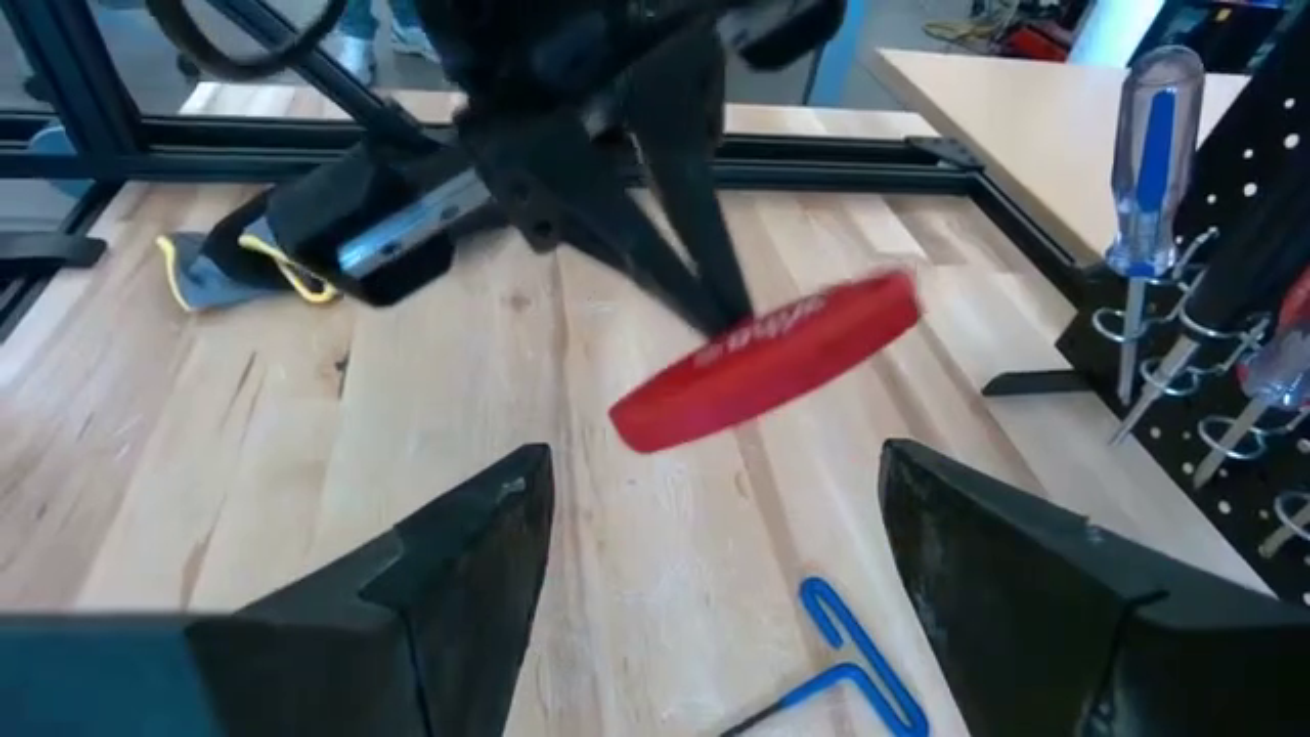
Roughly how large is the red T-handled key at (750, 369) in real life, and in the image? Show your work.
Physical size ≈ 7.3 cm
Edges: (618, 432), (914, 291)
Size in pixels = √((914 − 618)² + (432 − 291)²) = 328 px
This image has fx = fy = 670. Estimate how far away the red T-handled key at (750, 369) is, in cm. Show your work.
Depth = focal length × physical size / size in pixels = 670 × 7.3 / 328 = 14.9 cm
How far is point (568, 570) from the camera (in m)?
0.31
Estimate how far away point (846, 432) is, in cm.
39.7
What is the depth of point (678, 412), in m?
0.14
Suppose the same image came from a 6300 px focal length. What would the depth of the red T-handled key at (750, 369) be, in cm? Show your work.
Depth = focal length × physical size / size in pixels = 6300 × 7.3 / 328 = 140.2 cm
